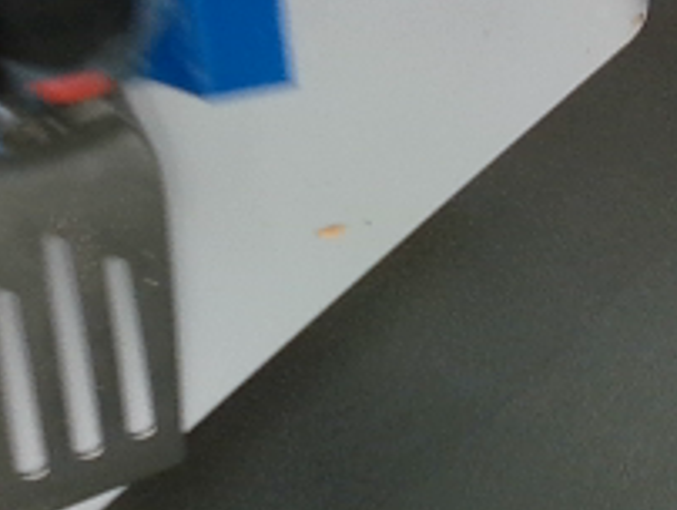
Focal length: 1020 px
**What depth would a depth sensor at the camera report for the surface at (333, 226) in cm? Just the number.**
21.4

**Which one is more in the foreground, the surface at (628, 437) or the surface at (346, 5)?**
surface at (346, 5)

**The surface at (671, 451) — depth in cm? Just the number.**
33.9

**How much distance separates the camera from the surface at (8, 307) in cm? Just the number.**
18.4

